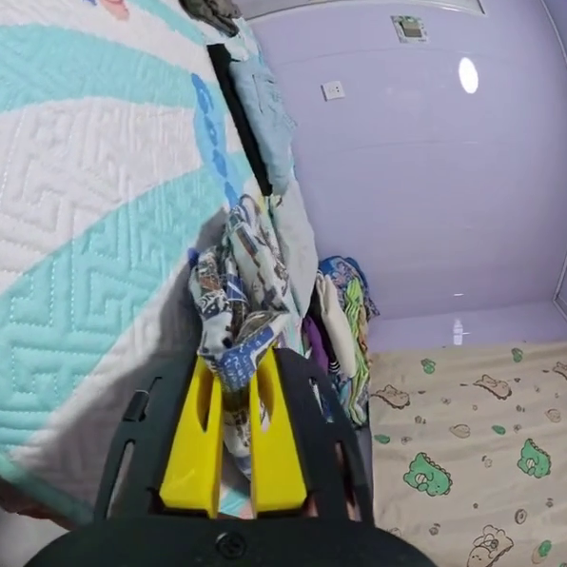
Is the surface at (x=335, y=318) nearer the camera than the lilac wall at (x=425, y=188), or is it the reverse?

surface at (x=335, y=318)

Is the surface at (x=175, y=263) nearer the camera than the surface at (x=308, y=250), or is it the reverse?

surface at (x=175, y=263)

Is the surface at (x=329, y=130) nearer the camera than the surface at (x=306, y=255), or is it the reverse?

surface at (x=306, y=255)

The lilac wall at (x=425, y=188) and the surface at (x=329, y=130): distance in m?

0.77

